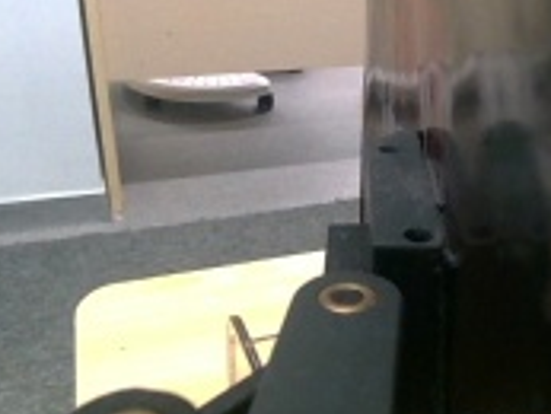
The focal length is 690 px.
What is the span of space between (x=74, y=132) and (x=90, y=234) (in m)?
0.225

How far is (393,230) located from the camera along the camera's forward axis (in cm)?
9.0

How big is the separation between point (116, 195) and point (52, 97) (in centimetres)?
25.6

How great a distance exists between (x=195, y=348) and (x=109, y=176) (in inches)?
46.89

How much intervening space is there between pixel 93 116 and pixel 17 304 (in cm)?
40.0

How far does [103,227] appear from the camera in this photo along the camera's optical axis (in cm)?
158.4

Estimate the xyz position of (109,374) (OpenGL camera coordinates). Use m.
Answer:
(-0.091, -0.093, -0.413)

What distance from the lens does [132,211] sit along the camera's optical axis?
5.346 ft

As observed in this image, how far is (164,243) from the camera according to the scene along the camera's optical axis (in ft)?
5.015

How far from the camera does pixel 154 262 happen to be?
4.839 feet

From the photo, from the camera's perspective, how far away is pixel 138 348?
428 millimetres

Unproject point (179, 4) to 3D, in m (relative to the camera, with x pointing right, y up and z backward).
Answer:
(-0.191, 0.415, -1.421)

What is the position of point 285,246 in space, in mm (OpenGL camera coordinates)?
(26, -83, -1508)

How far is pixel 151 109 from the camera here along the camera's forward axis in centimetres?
208.3

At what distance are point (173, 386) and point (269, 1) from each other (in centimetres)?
117.9

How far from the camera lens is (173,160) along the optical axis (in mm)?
1822

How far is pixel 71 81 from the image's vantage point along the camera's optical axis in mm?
1451
